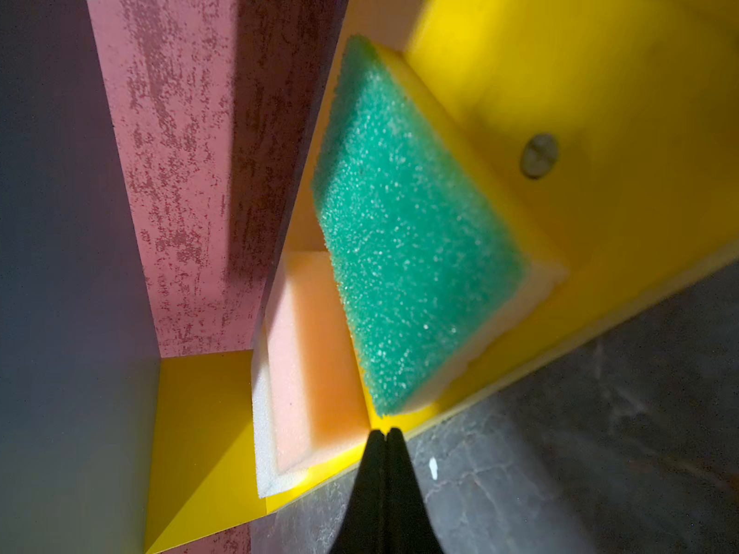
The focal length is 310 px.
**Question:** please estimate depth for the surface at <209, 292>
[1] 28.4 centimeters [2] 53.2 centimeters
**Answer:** 2

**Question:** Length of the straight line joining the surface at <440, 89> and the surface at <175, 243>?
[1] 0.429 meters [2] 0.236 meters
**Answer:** 1

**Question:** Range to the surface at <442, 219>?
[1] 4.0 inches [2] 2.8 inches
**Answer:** 2

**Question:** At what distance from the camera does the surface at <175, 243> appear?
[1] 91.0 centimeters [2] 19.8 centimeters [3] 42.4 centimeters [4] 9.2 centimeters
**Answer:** 3

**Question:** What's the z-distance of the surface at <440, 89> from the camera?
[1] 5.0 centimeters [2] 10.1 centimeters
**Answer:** 2

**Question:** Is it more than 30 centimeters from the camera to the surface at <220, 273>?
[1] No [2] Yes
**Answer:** 2

